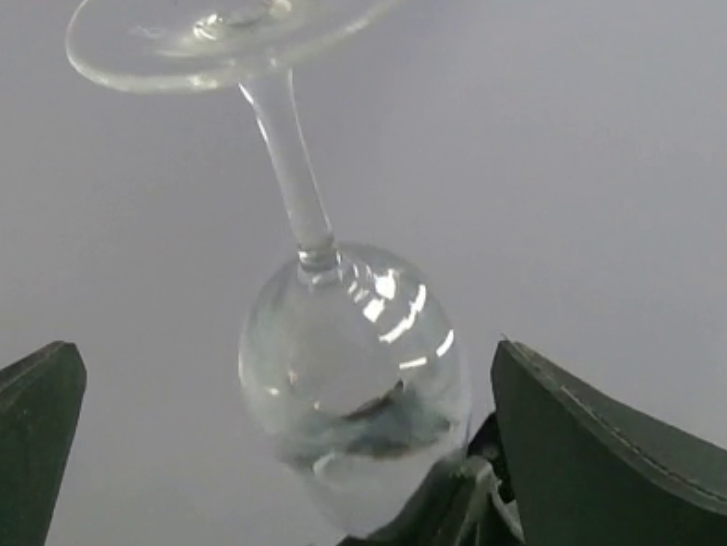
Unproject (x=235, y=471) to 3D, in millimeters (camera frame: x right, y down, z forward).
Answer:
(-119, 183, 667)

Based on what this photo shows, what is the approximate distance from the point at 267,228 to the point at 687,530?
56.2 centimetres

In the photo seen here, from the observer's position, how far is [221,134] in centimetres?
60.6

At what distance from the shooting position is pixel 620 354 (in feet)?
2.082

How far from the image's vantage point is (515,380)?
13.3 centimetres

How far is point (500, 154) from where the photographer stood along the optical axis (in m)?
0.601

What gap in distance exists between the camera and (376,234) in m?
0.616

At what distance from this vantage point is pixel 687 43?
58.0cm

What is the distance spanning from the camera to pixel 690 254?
61.5 cm

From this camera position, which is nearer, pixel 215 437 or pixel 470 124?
pixel 470 124

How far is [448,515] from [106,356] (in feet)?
1.618

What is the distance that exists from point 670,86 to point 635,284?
0.532 ft

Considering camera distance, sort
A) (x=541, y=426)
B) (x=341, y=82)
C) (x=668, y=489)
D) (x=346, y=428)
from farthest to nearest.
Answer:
1. (x=341, y=82)
2. (x=346, y=428)
3. (x=541, y=426)
4. (x=668, y=489)

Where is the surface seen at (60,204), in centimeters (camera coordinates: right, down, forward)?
(-26.7, -6.0, 62.1)

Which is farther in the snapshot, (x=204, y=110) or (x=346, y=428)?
(x=204, y=110)

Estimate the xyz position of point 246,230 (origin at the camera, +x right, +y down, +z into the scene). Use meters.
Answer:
(-0.101, -0.037, 0.621)

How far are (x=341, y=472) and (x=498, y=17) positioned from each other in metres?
0.469

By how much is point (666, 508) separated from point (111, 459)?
662mm

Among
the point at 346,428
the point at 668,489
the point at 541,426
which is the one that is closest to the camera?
the point at 668,489

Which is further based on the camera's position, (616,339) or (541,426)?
(616,339)

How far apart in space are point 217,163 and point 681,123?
0.380 metres

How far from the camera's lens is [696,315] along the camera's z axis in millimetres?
626

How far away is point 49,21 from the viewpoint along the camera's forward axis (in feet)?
1.943
